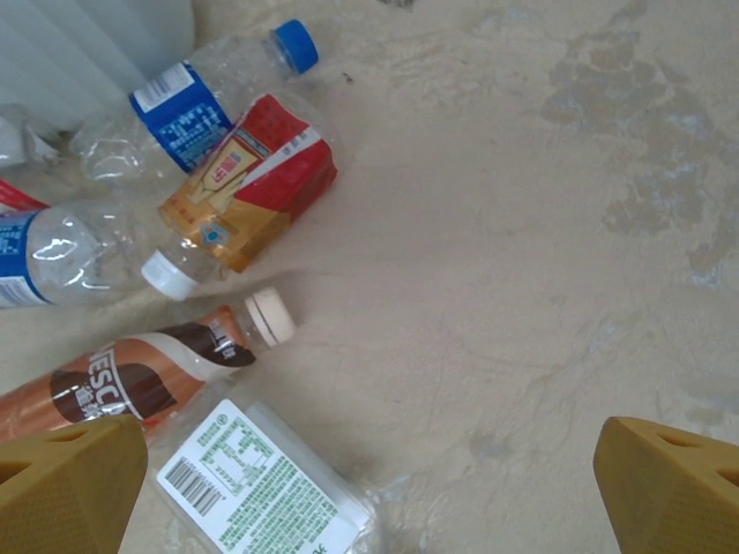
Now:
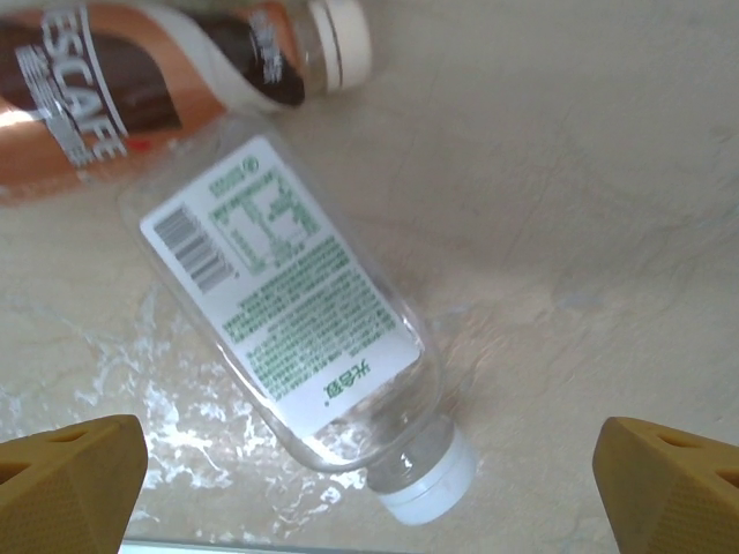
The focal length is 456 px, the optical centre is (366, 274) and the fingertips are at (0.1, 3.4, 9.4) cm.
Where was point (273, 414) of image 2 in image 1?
out of view
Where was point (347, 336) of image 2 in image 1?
[306, 527]
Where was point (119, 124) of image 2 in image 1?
[136, 414]
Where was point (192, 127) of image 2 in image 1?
[184, 401]
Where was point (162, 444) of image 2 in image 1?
out of view
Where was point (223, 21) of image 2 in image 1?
[191, 332]
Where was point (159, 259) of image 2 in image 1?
[171, 498]
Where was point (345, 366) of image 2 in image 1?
[308, 552]
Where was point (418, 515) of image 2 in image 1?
out of view
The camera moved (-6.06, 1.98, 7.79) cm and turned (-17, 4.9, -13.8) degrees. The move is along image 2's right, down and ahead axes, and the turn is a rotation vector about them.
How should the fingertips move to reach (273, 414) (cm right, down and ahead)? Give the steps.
Same point in image 1: out of view, so can't triangulate
Estimated depth ≈ 15.4 cm
Right of the camera = (x − centre x) × depth / focal length = (273 − 366) × 15.4 / 456 = -3.1 cm
Down from the camera = (y − centre y) × depth / focal length = (414 − 274) × 15.4 / 456 = 4.7 cm
Offset = (right, down, depth) − fingertips = (-3.1, 4.7, 15.4) − (0.1, 3.4, 9.4) = (-3.2, 1.3, 6.0) cm
Between the fingers? no
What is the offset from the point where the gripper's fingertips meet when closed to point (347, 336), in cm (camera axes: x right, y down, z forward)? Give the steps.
Same point in image 1: (306, 527)
Lens distortion: small
Without the rotation = (306, 527) rotated by (17, -4.9, 13.8) degrees = (235, 352)
Parallax in x = 235 − 347 = -112 px
Pixels from centre = 235 − 366 = -131 px
Depth = (focal length × move right − pixels from centre × move ahead) / parallax = (456 × (-6.06) − (-131) × 7.79) / (-112) = (-2763.36 − (-1020.49)) / (-112) = -1742.87 / (-112) = 15.6 cm
Right of the camera = (x − centre x) × depth / focal length = (347 − 366) × 15.6 / 456 = -0.6 cm
Down from the camera = (y − centre y) × depth / focal length = (336 − 274) × 15.6 / 456 = 2.1 cm
Offset = (right, down, depth) − fingertips = (-0.6, 2.1, 15.6) − (0.1, 3.4, 9.4) = (-0.7, -1.3, 6.2) cm
Between the fingers? no
